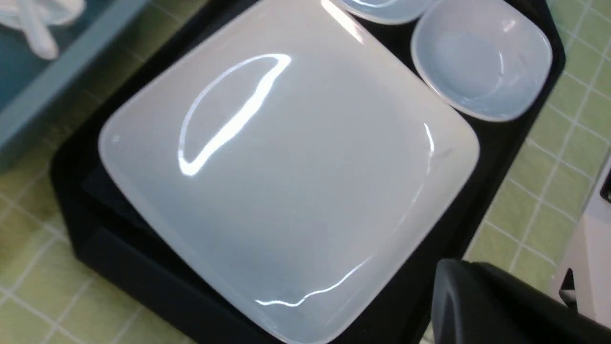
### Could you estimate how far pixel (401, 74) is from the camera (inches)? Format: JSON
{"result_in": 15.1}

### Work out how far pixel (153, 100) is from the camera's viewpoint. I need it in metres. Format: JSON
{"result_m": 0.329}

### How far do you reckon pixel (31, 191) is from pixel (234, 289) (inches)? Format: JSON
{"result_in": 6.4}

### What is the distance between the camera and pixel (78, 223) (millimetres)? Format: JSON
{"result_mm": 300}

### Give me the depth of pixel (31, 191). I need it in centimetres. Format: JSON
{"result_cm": 31.0}

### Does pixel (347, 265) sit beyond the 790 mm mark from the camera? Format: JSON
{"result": false}

